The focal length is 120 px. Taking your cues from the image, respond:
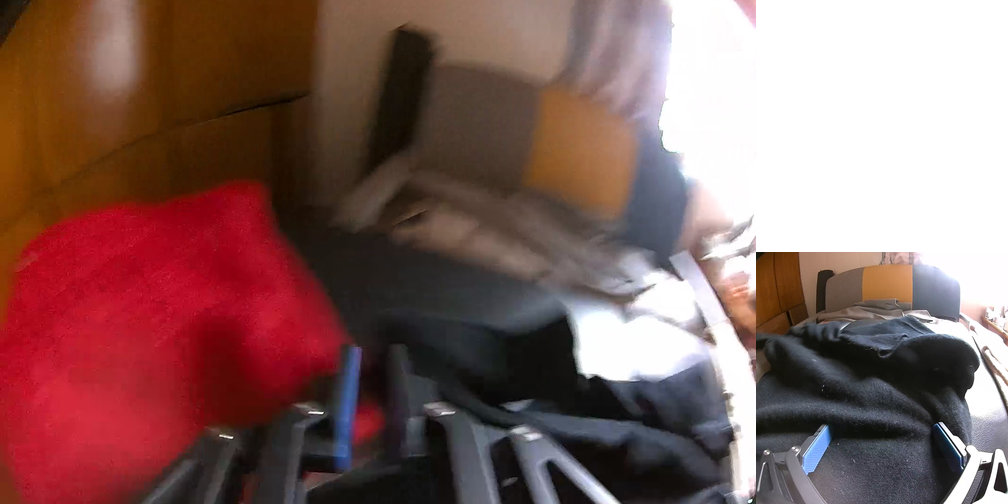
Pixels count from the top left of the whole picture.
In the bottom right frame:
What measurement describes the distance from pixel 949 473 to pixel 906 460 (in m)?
0.04

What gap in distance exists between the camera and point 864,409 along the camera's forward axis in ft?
0.35

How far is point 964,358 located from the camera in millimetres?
106

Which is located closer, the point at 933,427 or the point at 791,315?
the point at 933,427

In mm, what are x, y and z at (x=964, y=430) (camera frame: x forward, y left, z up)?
(85, -79, -49)

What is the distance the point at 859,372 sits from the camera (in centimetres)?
13.7

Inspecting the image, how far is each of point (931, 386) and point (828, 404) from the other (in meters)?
0.11

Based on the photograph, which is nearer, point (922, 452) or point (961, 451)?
point (961, 451)

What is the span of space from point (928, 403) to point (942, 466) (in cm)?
6.6

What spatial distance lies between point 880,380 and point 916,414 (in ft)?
0.17

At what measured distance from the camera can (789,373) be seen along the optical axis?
0.12m

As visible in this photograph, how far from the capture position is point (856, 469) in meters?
0.07

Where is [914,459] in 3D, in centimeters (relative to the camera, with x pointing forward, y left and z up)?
(8.1, -2.8, -6.9)

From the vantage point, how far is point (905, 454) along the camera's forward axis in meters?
0.09

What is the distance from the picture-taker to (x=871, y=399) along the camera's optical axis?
0.367 ft

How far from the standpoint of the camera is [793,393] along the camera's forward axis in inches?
4.53

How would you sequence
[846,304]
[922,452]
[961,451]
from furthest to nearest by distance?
[846,304] → [922,452] → [961,451]
